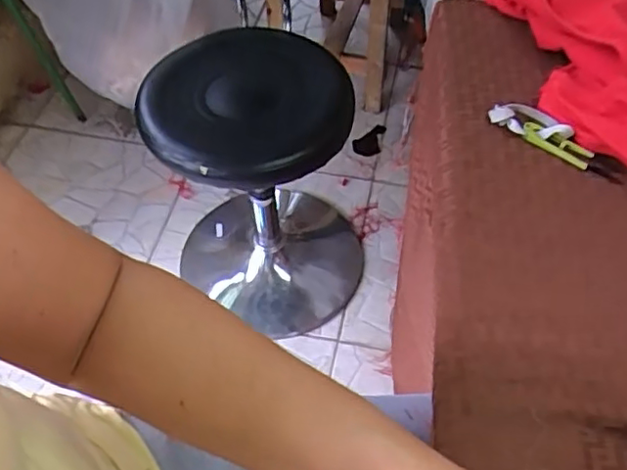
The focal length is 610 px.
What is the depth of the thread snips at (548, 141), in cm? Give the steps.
Edges: (493, 106), (621, 172)
Real size ≈ 13.4 cm
Size in pixels = √((621 - 493)² + (172 - 106)²) = 144 px
Distance from the camera = focal length · real size / size in pixels = 610 · 13.4 / 144 = 56.8 cm
